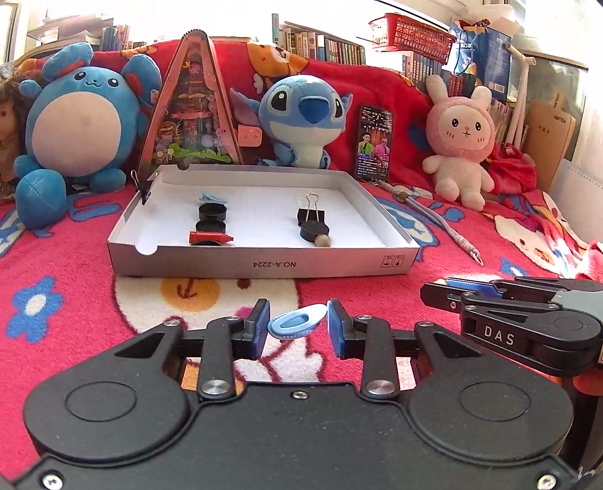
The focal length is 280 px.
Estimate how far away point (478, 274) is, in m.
0.300
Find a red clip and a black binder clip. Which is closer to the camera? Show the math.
Red clip: pixel (210, 237), depth ~ 27.4 cm
Black binder clip: pixel (311, 215), depth ~ 34.9 cm
Depths: 27.4 < 34.9
Closer to the camera: red clip
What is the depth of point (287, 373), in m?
0.171
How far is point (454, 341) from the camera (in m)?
0.081
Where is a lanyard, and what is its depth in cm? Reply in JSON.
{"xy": [437, 222], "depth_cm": 41.6}
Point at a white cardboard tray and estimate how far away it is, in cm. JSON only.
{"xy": [263, 261], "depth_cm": 23.6}
